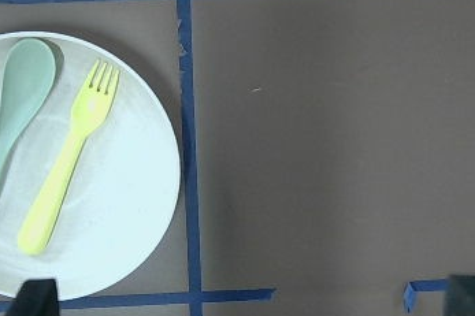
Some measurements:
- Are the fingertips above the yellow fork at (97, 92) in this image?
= no
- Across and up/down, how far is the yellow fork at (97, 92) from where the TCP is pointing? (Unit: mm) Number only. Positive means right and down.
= (-95, -8)
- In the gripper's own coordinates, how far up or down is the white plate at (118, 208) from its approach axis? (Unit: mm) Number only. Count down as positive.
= 82
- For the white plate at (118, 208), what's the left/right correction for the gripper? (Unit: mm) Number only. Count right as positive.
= -84
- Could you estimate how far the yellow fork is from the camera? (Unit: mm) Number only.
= 458
